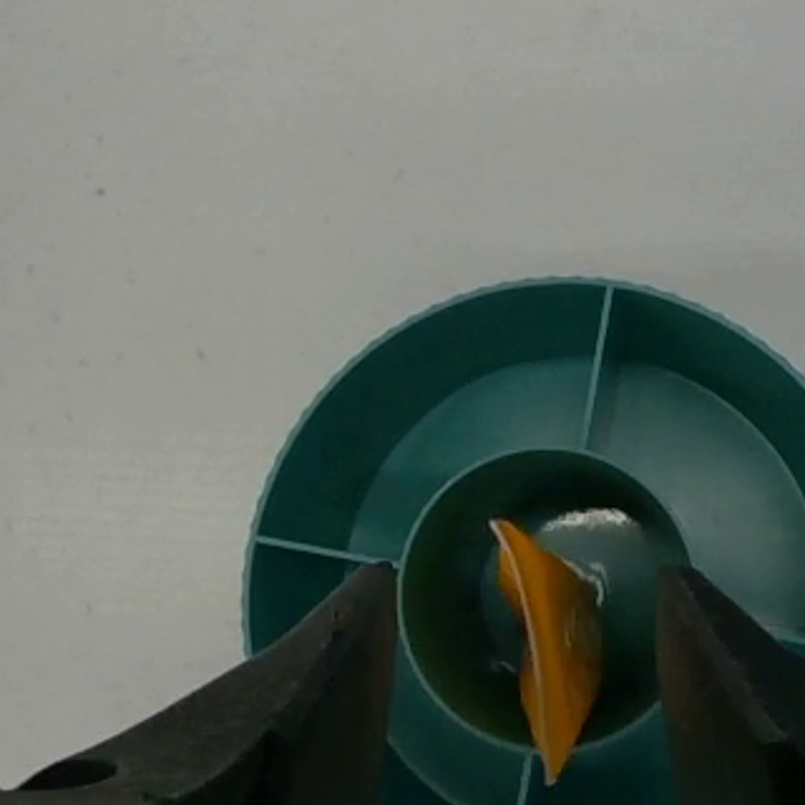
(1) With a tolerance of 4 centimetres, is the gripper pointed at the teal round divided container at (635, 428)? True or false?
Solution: False
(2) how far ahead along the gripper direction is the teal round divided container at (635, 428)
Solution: The teal round divided container at (635, 428) lies ahead of the gripper tips, along the gripper axis, by 4.7 inches.
